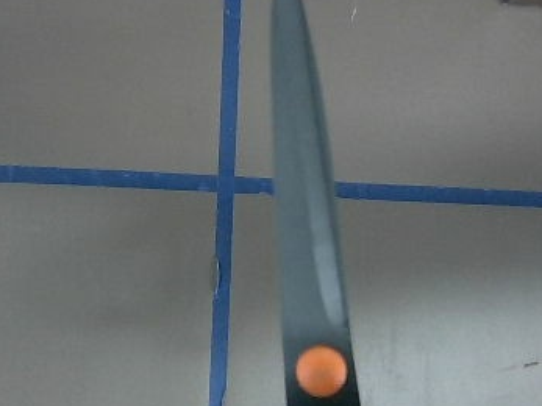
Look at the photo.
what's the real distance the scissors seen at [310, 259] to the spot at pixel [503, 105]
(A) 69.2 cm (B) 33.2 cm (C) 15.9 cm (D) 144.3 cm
B

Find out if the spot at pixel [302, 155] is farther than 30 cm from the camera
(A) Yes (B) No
B

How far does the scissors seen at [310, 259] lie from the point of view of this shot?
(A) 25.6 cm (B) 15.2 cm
B

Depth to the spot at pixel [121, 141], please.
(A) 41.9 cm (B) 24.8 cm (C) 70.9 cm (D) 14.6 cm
A

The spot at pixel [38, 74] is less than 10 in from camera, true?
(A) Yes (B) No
B

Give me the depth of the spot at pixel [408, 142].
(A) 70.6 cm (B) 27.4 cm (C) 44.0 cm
C

